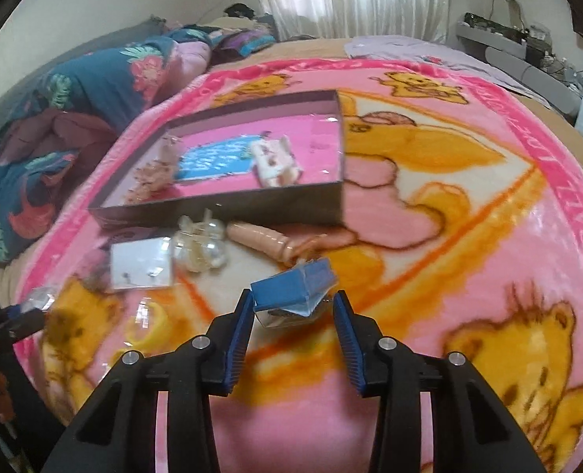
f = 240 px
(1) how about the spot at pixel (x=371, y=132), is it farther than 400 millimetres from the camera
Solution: No.
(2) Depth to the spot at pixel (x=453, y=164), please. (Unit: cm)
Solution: Around 21.1 centimetres.
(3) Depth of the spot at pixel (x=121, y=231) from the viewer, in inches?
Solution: It's roughly 8.0 inches from the lens.
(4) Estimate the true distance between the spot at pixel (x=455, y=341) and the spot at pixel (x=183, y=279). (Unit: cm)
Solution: I'd say 19.4 centimetres.
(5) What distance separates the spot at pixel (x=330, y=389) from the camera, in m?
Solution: About 0.107 metres.
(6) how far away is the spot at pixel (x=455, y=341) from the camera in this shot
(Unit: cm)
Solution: Roughly 10.8 centimetres from the viewpoint.
